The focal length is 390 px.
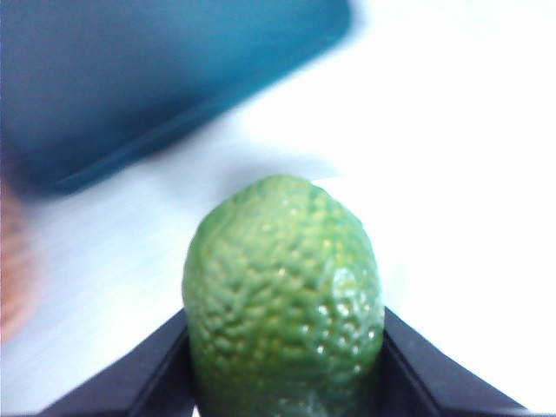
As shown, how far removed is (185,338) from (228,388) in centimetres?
1.5

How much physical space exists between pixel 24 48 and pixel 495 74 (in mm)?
371

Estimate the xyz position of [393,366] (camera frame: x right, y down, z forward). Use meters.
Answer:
(0.023, 0.034, 0.086)

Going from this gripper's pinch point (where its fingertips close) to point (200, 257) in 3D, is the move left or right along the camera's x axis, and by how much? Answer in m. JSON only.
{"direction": "left", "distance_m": 0.022}

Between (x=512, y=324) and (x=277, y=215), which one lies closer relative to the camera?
(x=277, y=215)

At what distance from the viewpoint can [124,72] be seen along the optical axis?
0.882 ft

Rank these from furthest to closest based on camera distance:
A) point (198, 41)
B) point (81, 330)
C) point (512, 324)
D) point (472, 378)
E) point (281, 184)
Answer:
point (512, 324), point (198, 41), point (81, 330), point (281, 184), point (472, 378)

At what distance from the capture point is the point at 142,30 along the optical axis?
0.273 meters

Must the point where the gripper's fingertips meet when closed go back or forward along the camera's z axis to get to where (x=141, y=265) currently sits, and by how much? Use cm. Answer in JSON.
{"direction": "forward", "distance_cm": 14.6}

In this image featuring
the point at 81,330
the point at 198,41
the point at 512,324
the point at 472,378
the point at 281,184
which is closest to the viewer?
the point at 472,378

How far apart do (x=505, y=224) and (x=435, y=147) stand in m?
0.096

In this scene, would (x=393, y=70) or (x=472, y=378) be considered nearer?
(x=472, y=378)

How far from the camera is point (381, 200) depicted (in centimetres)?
32.1

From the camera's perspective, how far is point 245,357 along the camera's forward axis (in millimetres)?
86

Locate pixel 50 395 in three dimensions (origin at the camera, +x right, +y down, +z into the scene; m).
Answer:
(-0.149, 0.119, 0.251)

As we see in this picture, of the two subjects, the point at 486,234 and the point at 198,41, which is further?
the point at 486,234

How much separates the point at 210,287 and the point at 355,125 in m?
0.253

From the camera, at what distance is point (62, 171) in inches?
10.09

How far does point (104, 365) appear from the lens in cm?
26.1

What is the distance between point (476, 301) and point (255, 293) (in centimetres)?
31.3

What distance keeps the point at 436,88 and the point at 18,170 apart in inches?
12.62

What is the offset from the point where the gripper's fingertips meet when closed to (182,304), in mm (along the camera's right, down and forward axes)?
(-72, 37, 152)

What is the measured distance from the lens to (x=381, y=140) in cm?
32.3

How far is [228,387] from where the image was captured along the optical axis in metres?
0.089

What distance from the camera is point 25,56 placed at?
0.253m

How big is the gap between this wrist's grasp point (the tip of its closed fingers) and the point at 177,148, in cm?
18.7

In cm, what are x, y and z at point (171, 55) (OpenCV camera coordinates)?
(-7.9, -10.8, 27.8)
